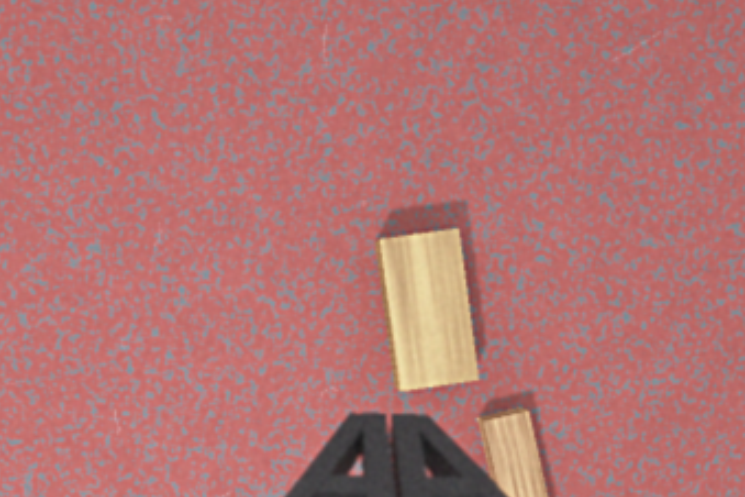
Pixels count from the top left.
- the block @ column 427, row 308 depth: 34.4 cm
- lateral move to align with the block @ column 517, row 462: 7.5 cm right
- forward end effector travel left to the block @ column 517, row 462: 19.0 cm
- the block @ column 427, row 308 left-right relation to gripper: right
